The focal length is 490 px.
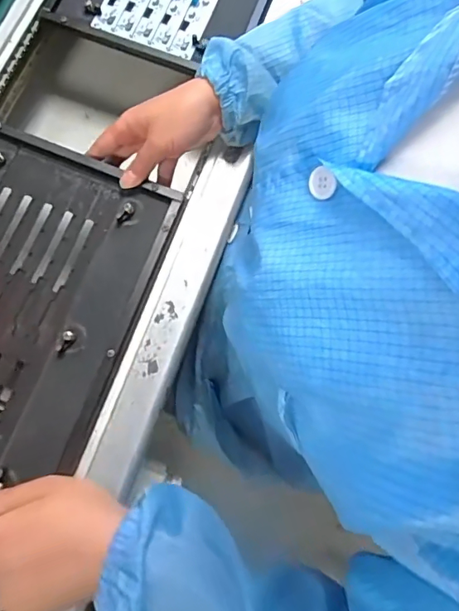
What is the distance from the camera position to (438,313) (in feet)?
0.747

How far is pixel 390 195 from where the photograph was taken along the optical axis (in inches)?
9.27

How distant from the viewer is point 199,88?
41.6 cm

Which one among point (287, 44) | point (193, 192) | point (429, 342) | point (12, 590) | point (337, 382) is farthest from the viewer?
point (193, 192)

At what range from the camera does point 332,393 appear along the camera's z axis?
27.2 cm

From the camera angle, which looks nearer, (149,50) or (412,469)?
(412,469)

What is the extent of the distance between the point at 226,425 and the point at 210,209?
238mm

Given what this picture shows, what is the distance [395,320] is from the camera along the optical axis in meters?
0.244

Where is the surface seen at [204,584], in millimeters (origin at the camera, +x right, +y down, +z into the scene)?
(-20, 191, 384)

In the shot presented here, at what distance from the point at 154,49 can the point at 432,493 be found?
1.563 feet

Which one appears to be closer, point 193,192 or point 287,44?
point 287,44

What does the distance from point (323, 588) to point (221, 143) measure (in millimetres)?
375

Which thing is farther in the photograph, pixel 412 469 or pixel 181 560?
pixel 181 560

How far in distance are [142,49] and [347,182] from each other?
35.6 cm

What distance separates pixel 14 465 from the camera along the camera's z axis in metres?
0.429

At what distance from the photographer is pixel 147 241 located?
0.466 meters

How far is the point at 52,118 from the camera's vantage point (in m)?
0.581

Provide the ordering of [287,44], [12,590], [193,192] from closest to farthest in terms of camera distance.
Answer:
[12,590] → [287,44] → [193,192]

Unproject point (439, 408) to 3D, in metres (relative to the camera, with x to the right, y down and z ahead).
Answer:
(0.090, 0.041, 0.228)

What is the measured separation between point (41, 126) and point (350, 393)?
0.515 m

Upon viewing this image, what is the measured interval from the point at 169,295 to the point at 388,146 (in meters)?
0.258

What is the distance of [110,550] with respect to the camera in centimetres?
37.8

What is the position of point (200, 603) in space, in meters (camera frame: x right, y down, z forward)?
(-0.021, 0.199, 0.378)
